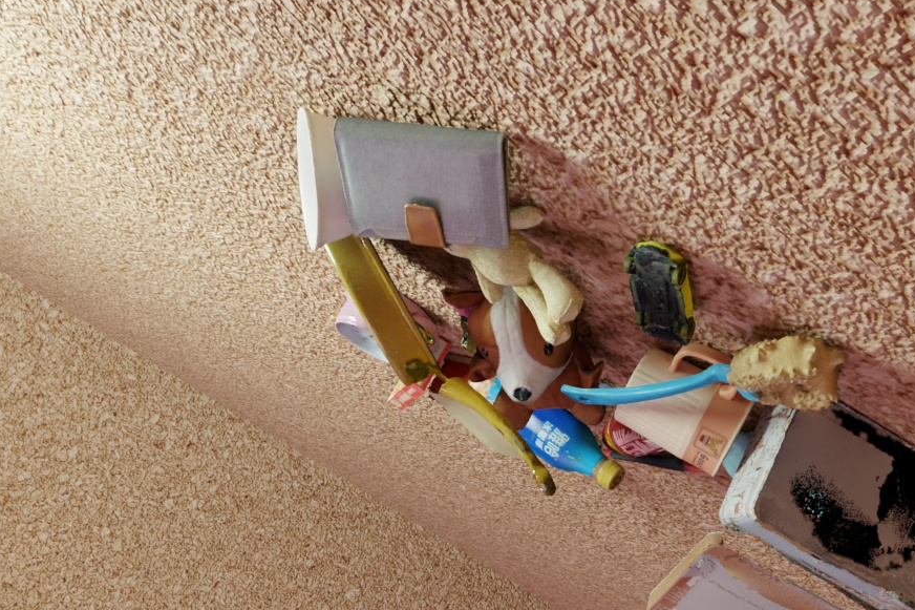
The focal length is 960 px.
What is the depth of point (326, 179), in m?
0.778
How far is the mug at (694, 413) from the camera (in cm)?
87.3
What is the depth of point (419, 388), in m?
1.240
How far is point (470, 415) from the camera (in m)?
1.223
